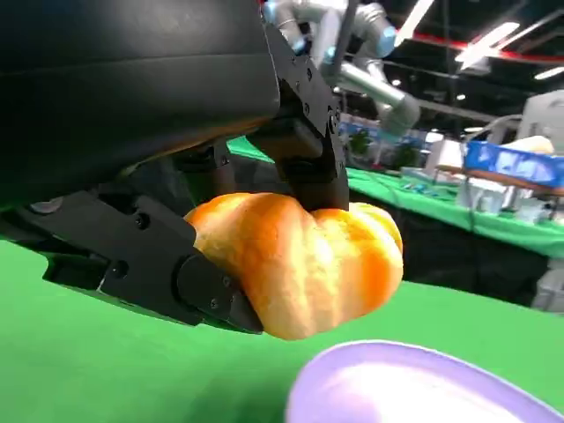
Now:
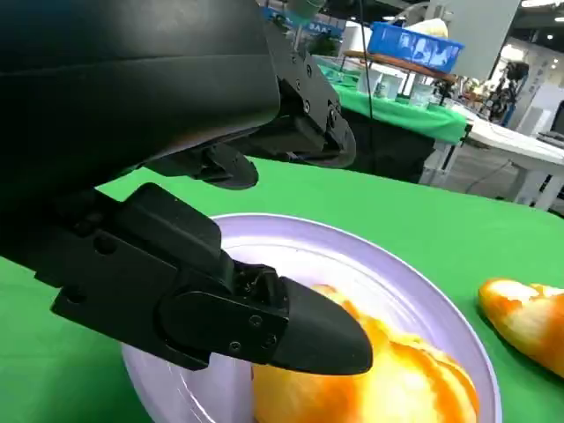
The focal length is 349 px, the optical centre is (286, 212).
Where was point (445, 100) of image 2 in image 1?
[557, 215]
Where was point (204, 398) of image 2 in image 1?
out of view
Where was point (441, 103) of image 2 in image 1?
[551, 218]
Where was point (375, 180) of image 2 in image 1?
[491, 303]
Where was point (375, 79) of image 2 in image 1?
[476, 194]
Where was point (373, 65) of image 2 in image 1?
[471, 180]
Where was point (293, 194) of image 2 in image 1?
[407, 315]
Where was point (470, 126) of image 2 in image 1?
out of view
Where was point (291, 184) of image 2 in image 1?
[402, 304]
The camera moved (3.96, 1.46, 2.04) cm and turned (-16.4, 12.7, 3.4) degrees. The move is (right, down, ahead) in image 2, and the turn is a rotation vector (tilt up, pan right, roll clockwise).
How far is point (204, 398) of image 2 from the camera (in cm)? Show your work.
Same point in image 1: out of view, so can't triangulate
Depth by eye ~ 15.0 cm
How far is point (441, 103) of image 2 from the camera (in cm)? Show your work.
Same point in image 1: (551, 218)
Lens distortion: small
With the camera's turn undone = (551, 218) rotated by (16.4, -12.7, -3.4) degrees = (450, 109)
Parallax in x = 450 - 441 = 9 px, too small to triangulate
Depth by eye ~ 98.1 cm
